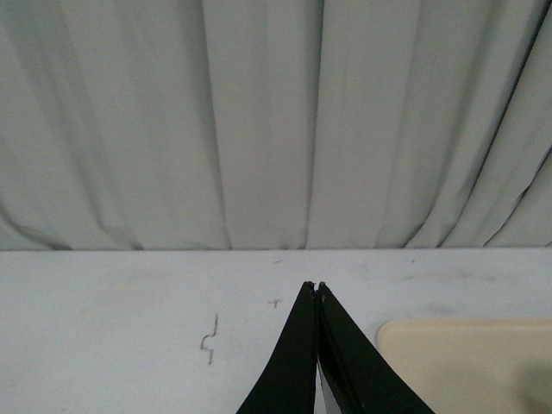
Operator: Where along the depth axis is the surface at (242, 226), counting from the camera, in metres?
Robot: 0.51 metres
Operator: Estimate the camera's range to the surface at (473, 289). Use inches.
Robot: 19 inches
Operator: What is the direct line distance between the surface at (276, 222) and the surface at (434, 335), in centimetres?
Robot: 25 centimetres
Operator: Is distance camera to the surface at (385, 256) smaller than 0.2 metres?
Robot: no
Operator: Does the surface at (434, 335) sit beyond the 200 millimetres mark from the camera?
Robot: yes
